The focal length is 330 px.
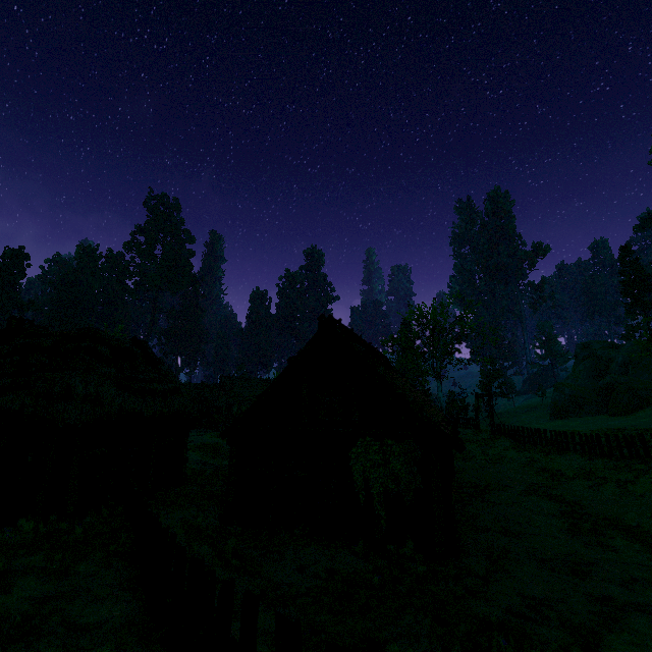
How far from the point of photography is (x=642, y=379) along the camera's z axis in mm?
42406

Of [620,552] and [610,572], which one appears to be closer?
[610,572]

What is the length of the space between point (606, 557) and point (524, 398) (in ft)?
257

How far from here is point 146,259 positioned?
256 feet

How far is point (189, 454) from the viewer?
24.0 metres

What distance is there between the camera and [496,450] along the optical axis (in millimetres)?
25016

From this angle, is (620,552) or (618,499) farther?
(618,499)

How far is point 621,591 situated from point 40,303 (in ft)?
335

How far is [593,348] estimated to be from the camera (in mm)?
57438

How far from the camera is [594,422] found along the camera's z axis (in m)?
37.9

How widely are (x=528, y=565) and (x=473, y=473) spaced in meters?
13.1

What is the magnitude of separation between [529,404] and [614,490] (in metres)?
55.0

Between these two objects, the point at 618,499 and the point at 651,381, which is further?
the point at 651,381

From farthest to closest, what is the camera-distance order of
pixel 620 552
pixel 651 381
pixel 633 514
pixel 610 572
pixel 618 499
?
pixel 651 381, pixel 618 499, pixel 633 514, pixel 620 552, pixel 610 572

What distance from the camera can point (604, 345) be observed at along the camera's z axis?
5522cm

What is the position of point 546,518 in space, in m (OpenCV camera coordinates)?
(9.18, 7.99, 13.57)

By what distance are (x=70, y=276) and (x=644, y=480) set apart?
96135mm

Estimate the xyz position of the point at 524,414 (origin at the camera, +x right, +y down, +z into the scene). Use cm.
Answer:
(3438, 1529, 5656)

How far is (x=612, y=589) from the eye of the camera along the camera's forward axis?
27.3 feet

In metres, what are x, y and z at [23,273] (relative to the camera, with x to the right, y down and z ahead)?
(-63.24, -10.98, 68.25)

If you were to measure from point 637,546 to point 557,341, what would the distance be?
8059 cm

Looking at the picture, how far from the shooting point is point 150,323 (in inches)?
3113

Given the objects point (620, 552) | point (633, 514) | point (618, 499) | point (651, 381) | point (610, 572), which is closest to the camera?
point (610, 572)
